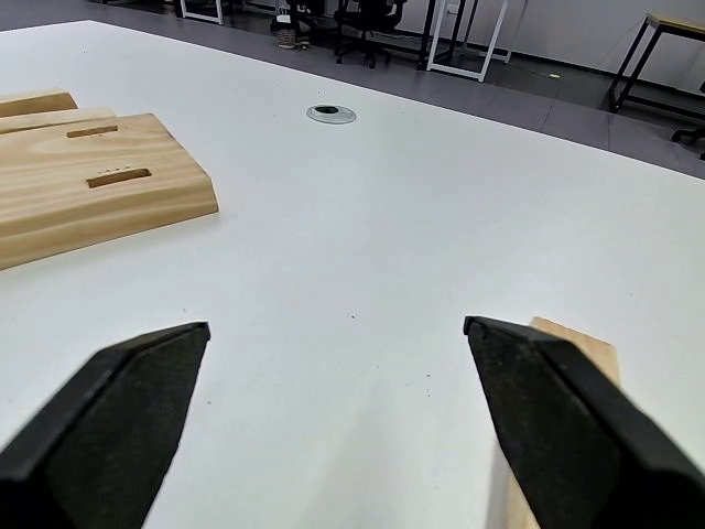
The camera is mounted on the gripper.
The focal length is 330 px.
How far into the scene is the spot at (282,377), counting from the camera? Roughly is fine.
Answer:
0.15 meters.
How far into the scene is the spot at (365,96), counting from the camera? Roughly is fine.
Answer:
0.41 meters.
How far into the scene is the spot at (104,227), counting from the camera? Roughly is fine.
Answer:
0.20 meters.
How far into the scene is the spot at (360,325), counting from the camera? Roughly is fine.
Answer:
0.17 meters.
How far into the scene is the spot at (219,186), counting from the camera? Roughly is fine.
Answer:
0.25 meters.
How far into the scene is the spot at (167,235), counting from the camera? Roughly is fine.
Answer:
0.21 meters.
